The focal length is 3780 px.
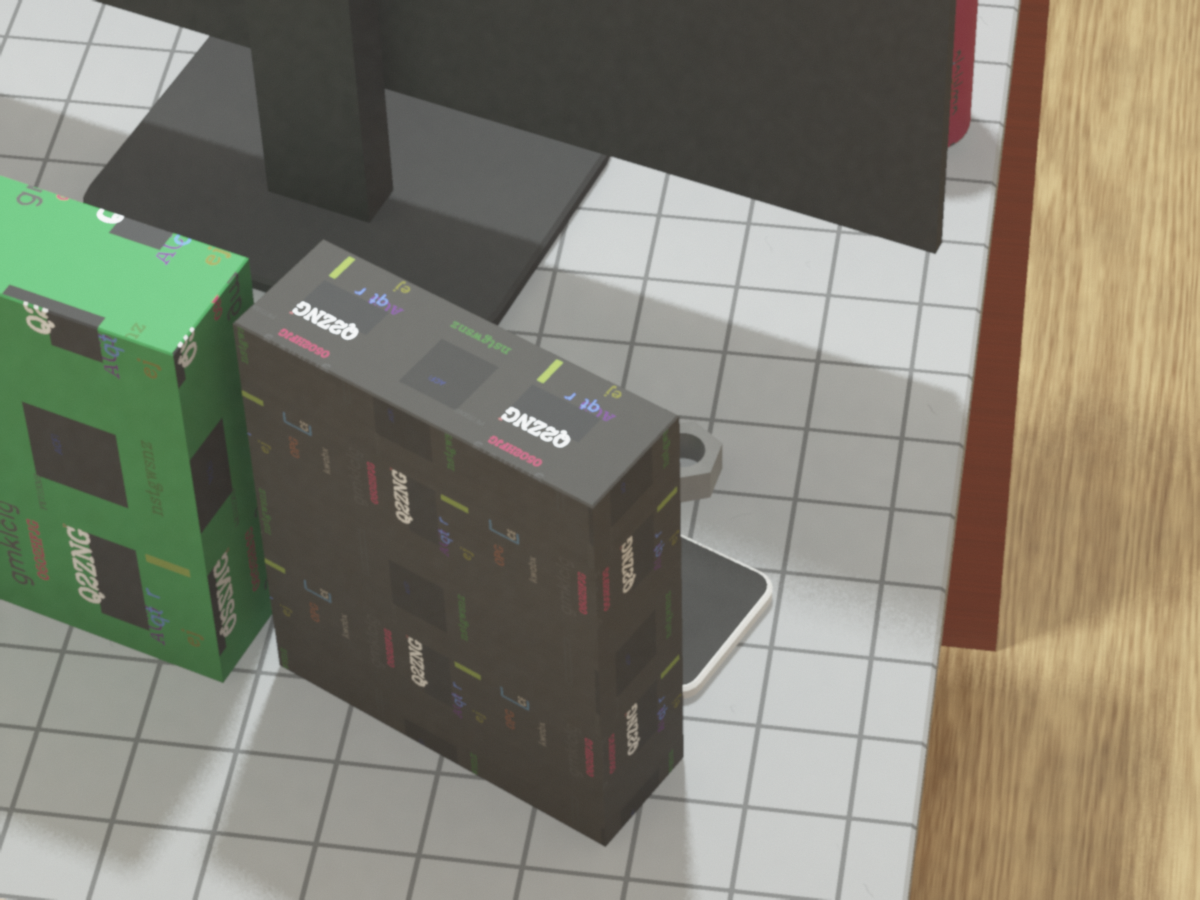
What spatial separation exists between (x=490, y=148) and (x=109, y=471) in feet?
1.166

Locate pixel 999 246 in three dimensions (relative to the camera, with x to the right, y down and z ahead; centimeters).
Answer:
(25.2, -12.8, 238.5)

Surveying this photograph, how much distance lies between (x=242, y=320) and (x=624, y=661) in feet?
0.659

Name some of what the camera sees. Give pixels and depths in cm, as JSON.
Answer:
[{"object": "box", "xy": [468, 537], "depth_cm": 146.7}]

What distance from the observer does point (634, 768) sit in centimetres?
154.5

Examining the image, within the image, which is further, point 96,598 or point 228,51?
point 228,51

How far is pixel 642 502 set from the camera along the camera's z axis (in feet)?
4.716

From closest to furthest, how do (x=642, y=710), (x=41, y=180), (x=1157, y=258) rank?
(x=642, y=710) < (x=41, y=180) < (x=1157, y=258)

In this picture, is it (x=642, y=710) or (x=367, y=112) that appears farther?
(x=367, y=112)

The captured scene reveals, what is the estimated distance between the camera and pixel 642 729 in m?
1.534

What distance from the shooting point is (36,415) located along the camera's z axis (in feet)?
5.061

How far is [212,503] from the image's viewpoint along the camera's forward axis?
1550mm

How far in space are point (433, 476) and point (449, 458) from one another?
0.059ft

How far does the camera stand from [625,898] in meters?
1.538

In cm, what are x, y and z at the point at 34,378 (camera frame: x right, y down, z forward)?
(-22.8, -2.9, 152.5)

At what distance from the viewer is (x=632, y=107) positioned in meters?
1.703

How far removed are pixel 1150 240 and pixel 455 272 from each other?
4.209 feet

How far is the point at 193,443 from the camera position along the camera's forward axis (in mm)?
1514
